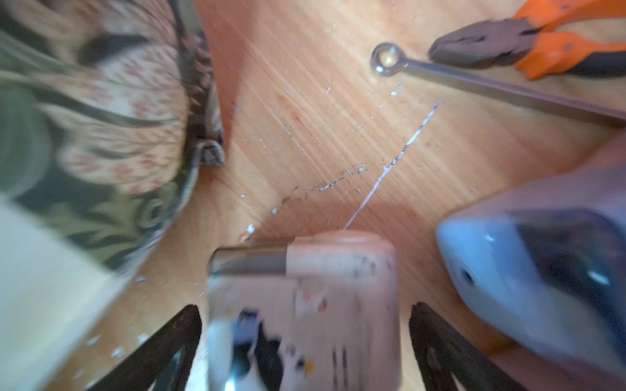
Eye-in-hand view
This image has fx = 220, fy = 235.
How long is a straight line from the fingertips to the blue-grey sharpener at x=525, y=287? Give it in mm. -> 87 mm
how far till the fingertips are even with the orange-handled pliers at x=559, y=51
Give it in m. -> 0.087 m
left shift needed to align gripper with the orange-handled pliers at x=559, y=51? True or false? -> False
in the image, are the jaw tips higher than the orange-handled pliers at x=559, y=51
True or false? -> False
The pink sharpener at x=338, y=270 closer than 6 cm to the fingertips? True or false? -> True
